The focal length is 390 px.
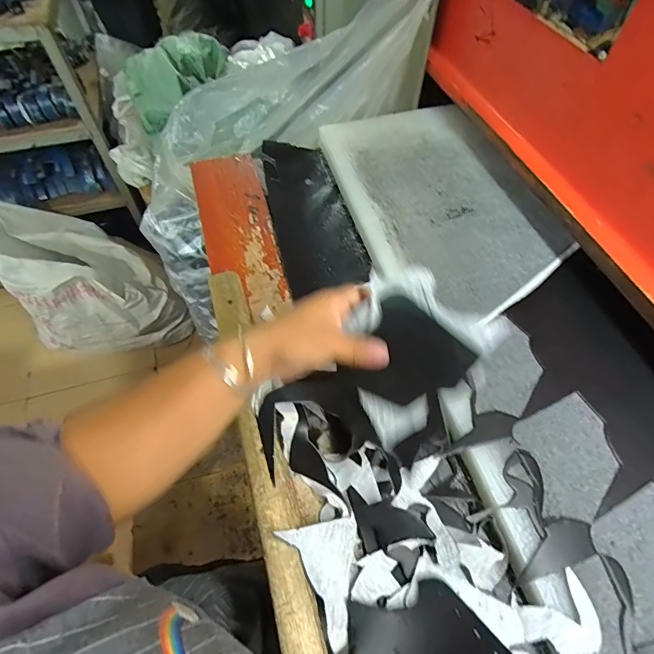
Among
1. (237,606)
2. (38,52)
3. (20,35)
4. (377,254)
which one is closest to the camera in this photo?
(237,606)

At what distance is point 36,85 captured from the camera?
124.3 cm

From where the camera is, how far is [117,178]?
1.408 meters

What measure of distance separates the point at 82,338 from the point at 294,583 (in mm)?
1388

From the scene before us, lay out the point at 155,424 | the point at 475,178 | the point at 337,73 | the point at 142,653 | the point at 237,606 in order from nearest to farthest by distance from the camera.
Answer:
the point at 142,653 → the point at 155,424 → the point at 237,606 → the point at 475,178 → the point at 337,73

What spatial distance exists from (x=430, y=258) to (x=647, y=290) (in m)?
0.254

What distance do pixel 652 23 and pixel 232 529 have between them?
1364 mm

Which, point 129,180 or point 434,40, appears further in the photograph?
point 129,180

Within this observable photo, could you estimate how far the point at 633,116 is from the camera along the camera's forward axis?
433mm

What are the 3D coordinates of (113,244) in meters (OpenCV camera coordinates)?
(-0.780, -0.299, 1.439)

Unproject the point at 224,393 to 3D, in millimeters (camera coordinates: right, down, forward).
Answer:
(-90, 59, 348)

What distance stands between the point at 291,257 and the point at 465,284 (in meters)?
0.256

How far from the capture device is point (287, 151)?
0.726 metres

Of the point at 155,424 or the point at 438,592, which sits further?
the point at 438,592

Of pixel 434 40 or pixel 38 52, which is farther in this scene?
pixel 38 52

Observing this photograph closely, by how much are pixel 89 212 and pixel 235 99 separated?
979 millimetres

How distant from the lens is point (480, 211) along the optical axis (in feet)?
2.048

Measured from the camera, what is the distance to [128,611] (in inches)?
7.77

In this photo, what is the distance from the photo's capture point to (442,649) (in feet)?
1.091

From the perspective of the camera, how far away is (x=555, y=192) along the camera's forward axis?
54.5cm

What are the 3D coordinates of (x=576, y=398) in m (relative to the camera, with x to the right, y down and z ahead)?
(0.287, 0.083, 0.455)

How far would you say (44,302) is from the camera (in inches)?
48.76

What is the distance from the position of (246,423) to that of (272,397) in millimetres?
39
